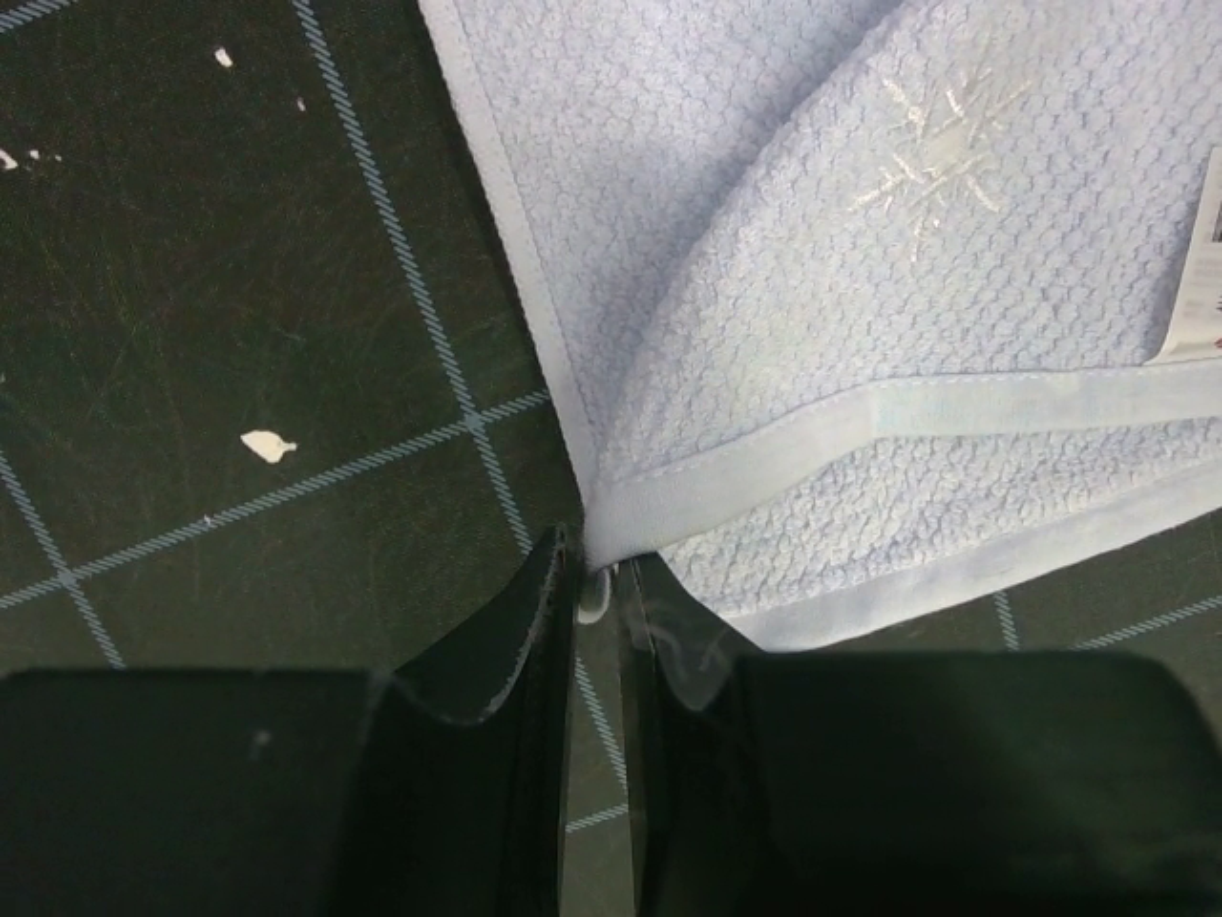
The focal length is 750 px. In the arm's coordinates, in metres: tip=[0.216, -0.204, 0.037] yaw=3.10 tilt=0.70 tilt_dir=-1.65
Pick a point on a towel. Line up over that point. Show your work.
Towel: at (846, 253)
Spot straight below the gripper: (595, 541)
Gap right in the image ≈ 0.052 m
Gap up in the image ≈ 0.059 m
Image right, in the arm's axes = (cos(yaw), sin(yaw)) = (cos(3.10), sin(3.10)) = (-0.999, 0.042)
Image up, in the arm's axes = (-sin(yaw), cos(yaw)) = (-0.042, -0.999)
Move = gap right * image right + gap up * image up = 0.052 * (-0.999, 0.042) + 0.059 * (-0.042, -0.999) = (-0.054, -0.057) m
Target = tip + move = (0.216, -0.204) + (-0.054, -0.057) = (0.162, -0.261) m
Length of the move = sqrt((-0.054)^2 + (-0.057)^2) = 0.079 m
Already lined up (within 0.02 m)? 0.079 >= 0.02, so no
